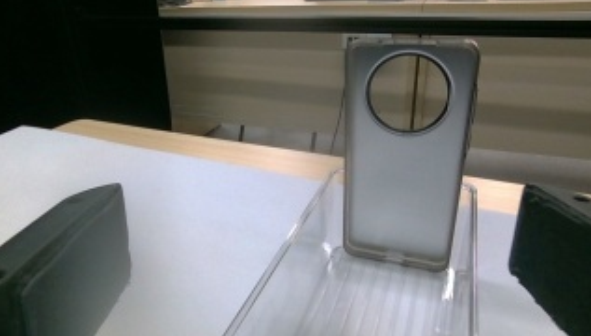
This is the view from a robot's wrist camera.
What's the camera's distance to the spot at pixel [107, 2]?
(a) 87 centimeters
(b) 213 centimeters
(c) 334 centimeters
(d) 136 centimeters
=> (d)
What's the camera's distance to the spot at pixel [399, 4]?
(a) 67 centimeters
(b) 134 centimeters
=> (b)
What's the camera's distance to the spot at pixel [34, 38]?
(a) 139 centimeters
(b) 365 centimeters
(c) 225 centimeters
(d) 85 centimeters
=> (a)
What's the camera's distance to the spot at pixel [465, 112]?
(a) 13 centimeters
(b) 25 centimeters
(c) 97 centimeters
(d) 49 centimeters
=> (b)
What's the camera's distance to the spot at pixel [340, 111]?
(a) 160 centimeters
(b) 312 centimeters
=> (a)
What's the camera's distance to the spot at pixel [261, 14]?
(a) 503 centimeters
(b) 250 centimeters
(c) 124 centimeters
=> (c)
